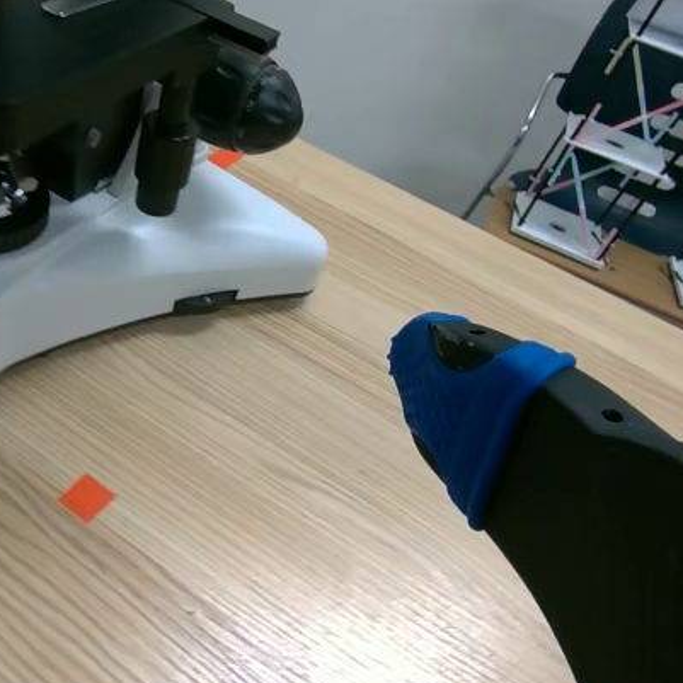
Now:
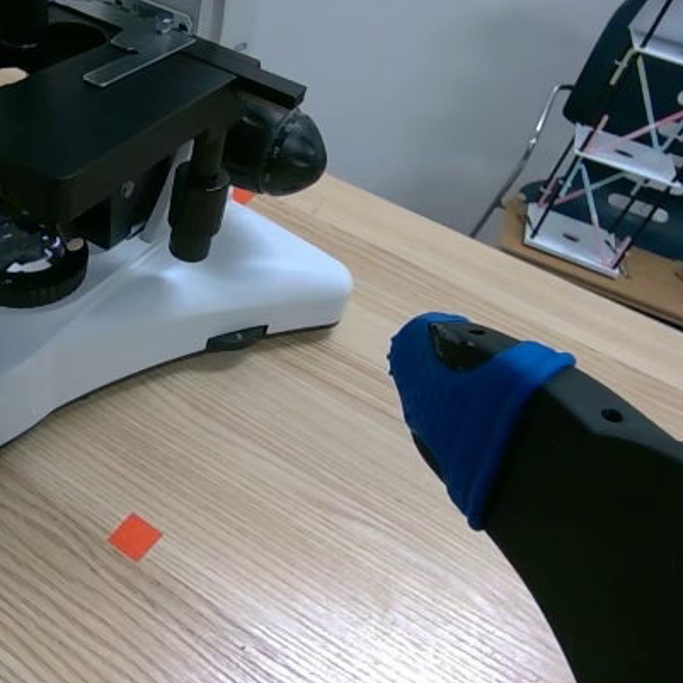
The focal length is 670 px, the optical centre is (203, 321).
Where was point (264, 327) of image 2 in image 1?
[235, 292]
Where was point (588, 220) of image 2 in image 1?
[576, 211]
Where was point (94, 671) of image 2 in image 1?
[35, 631]
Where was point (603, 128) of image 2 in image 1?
[595, 117]
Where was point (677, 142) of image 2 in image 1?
[667, 135]
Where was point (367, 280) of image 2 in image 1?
[343, 250]
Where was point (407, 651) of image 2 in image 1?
[360, 622]
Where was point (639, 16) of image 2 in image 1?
[637, 4]
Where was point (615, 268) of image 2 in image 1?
[600, 259]
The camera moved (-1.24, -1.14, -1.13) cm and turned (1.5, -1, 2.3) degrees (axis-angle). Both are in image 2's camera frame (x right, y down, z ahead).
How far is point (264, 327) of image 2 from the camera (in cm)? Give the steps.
In image 1: (235, 292)
Lens distortion: small
Without the rotation = (235, 292) rotated by (-1.5, 1, -2.3) degrees = (246, 308)
Shift in y = 308 - 327 = -19 px
Pixels from centre = 308 - 321 = -13 px
Depth = (focal length * move down - pixels from centre * move ahead) / shift = (670 * (-1.14) - (-13) * (-1.13)) / (-19) = (-763.8 - 14.69) / (-19) = -778.49 / (-19) = 41.0 cm
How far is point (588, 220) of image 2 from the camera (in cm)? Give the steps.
In image 1: (576, 211)
Lens distortion: small
Without the rotation = (576, 211) rotated by (-1.5, 1, -2.3) degrees = (585, 213)
Shift in y = 213 - 220 = -7 px, too small to triangulate
Depth by eye ≈ 119.4 cm
